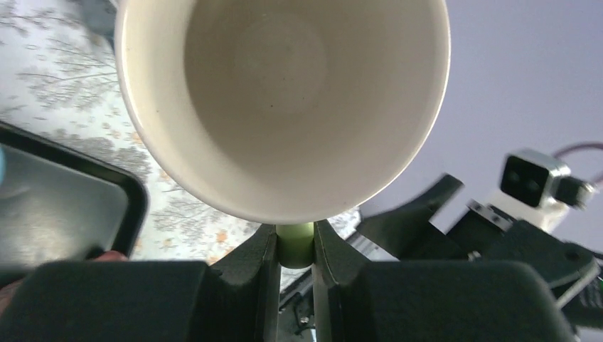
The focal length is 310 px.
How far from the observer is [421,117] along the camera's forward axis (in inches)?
3.43

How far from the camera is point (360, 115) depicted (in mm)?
107

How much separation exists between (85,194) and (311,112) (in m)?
0.33

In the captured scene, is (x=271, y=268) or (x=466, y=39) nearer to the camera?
(x=271, y=268)

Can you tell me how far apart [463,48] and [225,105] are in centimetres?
73.9

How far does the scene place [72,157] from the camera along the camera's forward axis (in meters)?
0.32

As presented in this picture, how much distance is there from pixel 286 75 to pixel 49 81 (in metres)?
0.33

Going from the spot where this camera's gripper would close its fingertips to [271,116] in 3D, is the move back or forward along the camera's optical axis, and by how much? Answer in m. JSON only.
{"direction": "back", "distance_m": 0.027}

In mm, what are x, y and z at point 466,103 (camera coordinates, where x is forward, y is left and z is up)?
(709, -381, 165)

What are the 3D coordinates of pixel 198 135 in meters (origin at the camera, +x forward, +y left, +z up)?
(0.092, 0.032, 0.012)

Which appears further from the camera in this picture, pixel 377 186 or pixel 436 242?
pixel 436 242

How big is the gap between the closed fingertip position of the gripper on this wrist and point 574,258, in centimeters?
21.5

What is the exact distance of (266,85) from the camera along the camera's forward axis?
124 mm

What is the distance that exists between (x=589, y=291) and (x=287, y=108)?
306mm

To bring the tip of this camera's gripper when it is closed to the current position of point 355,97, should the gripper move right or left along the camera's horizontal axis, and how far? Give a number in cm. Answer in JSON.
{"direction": "right", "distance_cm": 2.1}

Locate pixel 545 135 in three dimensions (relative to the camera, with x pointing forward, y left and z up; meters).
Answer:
(0.641, -0.513, 0.082)

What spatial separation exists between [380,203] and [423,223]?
60.7cm

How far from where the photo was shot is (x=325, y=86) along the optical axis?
4.82 inches

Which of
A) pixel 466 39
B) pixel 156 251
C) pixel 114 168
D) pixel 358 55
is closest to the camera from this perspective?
pixel 358 55

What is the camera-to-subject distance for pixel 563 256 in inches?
8.58

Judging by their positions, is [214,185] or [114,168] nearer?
[214,185]

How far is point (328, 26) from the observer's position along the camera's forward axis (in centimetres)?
11.5

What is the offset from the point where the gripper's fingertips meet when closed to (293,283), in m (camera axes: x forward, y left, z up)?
(0.473, 0.018, -0.204)

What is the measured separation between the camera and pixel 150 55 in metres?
0.08

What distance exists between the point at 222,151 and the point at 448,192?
0.27 meters

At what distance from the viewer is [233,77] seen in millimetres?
118

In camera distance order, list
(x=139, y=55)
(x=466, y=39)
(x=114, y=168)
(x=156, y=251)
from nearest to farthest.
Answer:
(x=139, y=55)
(x=114, y=168)
(x=156, y=251)
(x=466, y=39)
